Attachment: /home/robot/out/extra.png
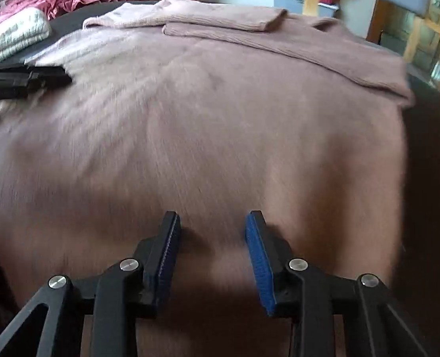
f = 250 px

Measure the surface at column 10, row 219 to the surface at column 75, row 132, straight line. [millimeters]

87 mm

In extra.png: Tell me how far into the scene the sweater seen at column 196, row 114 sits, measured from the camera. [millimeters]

184 mm

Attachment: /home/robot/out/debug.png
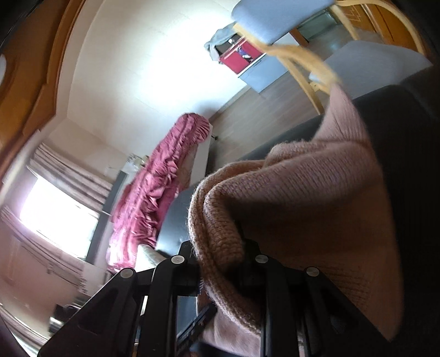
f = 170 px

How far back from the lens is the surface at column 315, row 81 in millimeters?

499 mm

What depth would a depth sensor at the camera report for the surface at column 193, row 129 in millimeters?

1686 mm

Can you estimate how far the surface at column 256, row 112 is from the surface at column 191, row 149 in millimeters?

805 mm

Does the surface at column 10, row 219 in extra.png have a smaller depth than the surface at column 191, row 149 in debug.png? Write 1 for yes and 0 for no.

1

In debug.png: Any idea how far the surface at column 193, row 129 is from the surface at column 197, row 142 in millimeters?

161 mm

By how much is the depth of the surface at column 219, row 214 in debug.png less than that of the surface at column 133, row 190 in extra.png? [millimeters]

43 mm

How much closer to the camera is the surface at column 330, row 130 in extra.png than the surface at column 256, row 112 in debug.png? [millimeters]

1489 mm

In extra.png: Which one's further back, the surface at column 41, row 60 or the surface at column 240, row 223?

the surface at column 41, row 60

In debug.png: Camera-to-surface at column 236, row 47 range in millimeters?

1340 mm

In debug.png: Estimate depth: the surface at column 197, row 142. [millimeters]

1645 mm

